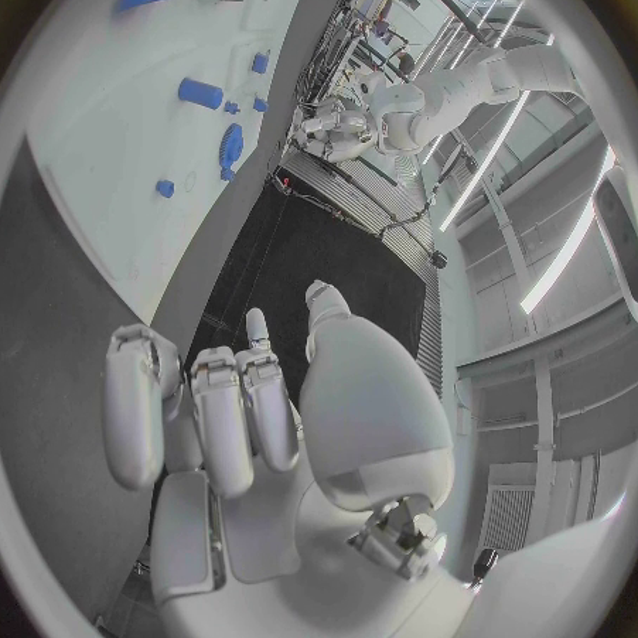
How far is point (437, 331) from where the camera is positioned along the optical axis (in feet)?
5.362

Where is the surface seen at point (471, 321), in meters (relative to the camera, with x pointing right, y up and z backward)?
(2.229, -0.016, -2.279)

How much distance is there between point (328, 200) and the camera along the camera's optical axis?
1.245m

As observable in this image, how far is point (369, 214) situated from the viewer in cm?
130.1

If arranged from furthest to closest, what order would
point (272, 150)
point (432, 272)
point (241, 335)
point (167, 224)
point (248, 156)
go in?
point (432, 272), point (241, 335), point (272, 150), point (248, 156), point (167, 224)

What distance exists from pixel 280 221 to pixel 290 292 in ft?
1.151

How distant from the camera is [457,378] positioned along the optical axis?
1.815 metres

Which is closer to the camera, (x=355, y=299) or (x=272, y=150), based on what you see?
(x=272, y=150)

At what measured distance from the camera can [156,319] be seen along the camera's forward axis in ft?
0.767

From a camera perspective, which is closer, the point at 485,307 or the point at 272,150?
the point at 272,150

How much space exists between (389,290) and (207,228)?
1.219 m

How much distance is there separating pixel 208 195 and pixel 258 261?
2.304 ft

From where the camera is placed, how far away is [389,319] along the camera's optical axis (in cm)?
126.1

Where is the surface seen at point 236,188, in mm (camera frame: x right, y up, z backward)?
(-202, 261, -410)

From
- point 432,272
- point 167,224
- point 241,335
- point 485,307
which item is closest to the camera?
point 167,224

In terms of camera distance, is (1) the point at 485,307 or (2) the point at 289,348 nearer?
(2) the point at 289,348

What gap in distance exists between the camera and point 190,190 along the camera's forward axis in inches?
7.89

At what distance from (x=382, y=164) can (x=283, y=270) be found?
638mm

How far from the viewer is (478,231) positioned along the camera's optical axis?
97.73 inches

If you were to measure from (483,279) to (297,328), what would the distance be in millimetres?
3188

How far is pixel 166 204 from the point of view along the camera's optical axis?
160 mm

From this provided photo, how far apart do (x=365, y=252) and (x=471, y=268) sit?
8.783ft

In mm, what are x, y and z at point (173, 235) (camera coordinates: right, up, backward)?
(-194, 91, -203)
